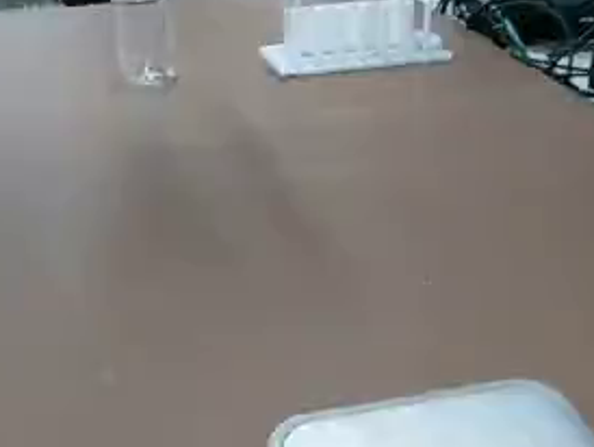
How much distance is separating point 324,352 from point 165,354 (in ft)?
0.31

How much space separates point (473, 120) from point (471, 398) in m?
0.49

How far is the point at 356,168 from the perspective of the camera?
741 mm

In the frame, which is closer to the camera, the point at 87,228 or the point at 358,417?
the point at 358,417

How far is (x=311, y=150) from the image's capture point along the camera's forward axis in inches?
30.64

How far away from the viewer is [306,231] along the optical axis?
0.64 meters

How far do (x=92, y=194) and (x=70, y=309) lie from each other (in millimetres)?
180

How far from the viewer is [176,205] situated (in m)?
0.68

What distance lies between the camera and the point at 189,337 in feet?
1.68

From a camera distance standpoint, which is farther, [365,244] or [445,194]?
[445,194]

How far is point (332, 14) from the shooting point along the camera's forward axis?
3.268 feet

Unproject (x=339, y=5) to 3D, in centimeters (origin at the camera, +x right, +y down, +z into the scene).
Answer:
(4.9, -25.5, 99.4)

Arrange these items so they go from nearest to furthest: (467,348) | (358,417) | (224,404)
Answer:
(358,417)
(224,404)
(467,348)

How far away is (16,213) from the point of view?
26.35 inches

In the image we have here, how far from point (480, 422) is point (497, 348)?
121 mm

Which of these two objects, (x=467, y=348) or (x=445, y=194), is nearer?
(x=467, y=348)

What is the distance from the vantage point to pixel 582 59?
102.2 cm

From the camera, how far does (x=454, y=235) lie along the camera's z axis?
2.053 feet

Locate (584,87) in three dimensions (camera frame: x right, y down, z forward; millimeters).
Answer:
(320, -151, 952)

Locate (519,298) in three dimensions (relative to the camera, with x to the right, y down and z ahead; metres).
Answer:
(0.143, 0.049, 0.548)

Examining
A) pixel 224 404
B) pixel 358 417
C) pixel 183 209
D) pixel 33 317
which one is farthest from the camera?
pixel 183 209

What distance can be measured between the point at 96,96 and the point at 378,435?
2.163 ft

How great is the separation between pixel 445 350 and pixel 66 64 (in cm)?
72.5
